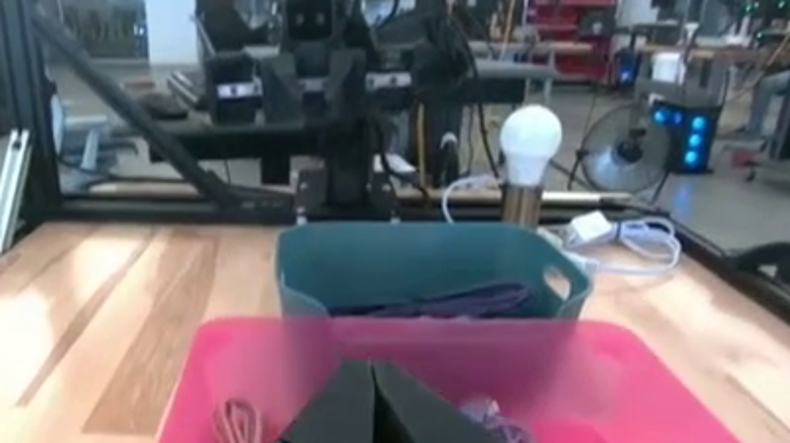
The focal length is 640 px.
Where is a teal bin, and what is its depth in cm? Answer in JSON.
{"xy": [351, 264], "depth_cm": 48.9}
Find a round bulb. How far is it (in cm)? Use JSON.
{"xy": [530, 136], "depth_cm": 60.4}
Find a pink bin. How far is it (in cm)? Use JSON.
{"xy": [631, 440], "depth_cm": 35.0}
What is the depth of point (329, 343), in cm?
37.8
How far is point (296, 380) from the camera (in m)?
0.384
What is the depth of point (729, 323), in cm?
52.3
